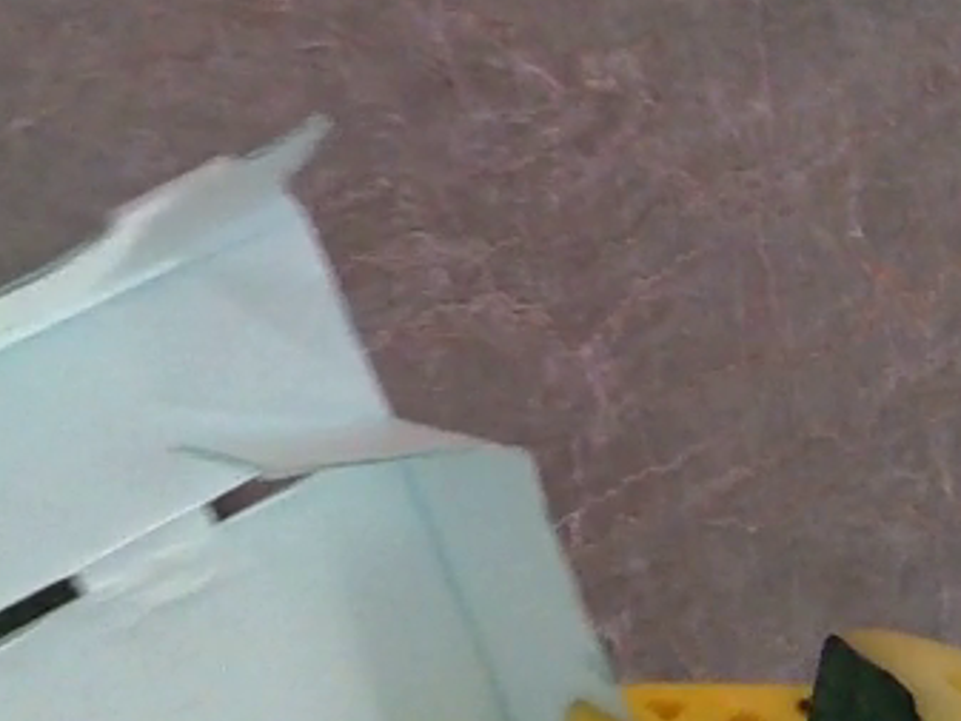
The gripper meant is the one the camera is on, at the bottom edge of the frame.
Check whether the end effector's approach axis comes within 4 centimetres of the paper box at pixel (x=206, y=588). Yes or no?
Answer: No
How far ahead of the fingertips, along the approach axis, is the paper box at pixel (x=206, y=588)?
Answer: 9.0 centimetres
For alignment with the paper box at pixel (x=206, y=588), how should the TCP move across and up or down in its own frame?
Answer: Left 3.1 centimetres, down 6.8 centimetres
